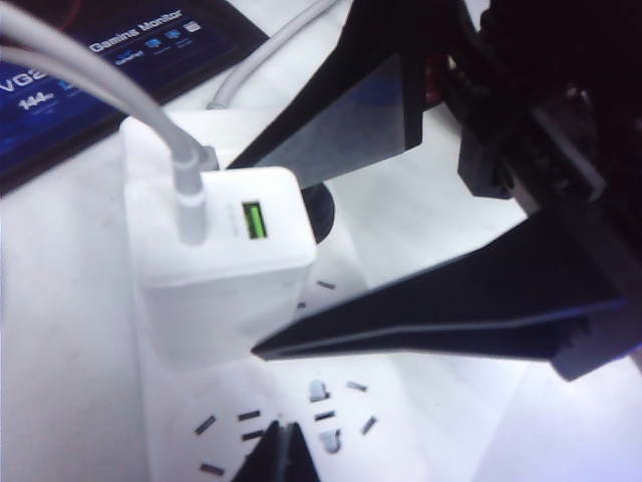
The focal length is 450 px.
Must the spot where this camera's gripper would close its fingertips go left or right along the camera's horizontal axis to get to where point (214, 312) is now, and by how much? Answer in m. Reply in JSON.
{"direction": "left", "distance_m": 0.022}

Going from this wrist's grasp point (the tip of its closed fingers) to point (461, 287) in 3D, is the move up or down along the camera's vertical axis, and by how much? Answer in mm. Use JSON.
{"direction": "up", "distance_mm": 28}

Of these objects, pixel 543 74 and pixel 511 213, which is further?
pixel 511 213

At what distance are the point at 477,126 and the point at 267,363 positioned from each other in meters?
0.108

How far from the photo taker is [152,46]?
265 mm

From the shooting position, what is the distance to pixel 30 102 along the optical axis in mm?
224

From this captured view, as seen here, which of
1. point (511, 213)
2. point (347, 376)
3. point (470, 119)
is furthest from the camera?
point (511, 213)

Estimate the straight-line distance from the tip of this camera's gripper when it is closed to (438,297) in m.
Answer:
0.042

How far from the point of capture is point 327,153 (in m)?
0.144

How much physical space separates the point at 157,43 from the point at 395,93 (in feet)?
0.625

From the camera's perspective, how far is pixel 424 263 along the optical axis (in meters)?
0.235

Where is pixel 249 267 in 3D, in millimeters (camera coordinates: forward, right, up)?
(108, -19, -6)

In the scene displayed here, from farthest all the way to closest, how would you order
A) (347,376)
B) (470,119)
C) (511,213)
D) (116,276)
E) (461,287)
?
(511,213) → (116,276) → (347,376) → (470,119) → (461,287)

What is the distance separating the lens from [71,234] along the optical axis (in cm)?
20.4

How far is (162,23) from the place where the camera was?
0.277 metres

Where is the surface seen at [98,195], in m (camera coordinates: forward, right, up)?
(0.217, -0.110, 0.022)

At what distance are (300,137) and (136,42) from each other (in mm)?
186

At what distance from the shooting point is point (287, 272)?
0.113 metres

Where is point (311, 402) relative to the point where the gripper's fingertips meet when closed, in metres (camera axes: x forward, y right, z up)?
(0.068, 0.003, -0.019)

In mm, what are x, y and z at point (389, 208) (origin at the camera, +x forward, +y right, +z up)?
(250, 33, 19)

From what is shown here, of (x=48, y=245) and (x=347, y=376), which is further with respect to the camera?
(x=48, y=245)

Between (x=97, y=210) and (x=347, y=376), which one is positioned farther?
(x=97, y=210)

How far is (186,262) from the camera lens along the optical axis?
10.5 cm

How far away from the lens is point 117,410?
0.173 m

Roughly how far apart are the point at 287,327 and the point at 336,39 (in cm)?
26.4

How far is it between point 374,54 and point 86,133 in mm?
165
